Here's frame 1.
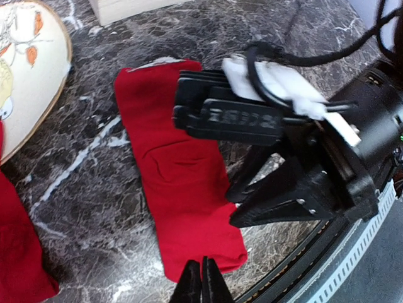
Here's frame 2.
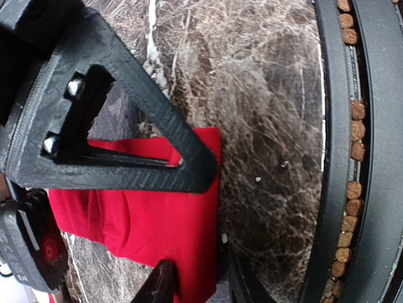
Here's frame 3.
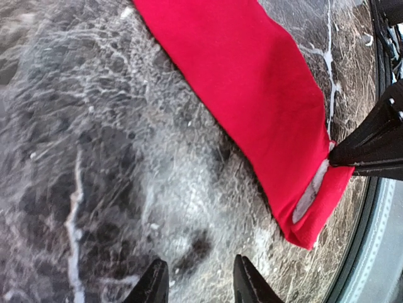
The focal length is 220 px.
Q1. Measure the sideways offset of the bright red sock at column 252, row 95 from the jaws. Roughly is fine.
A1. Right 3 centimetres

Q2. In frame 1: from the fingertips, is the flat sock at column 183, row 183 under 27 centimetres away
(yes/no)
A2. Yes

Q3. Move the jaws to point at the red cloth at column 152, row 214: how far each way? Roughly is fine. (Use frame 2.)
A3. Left 3 centimetres / up 0 centimetres

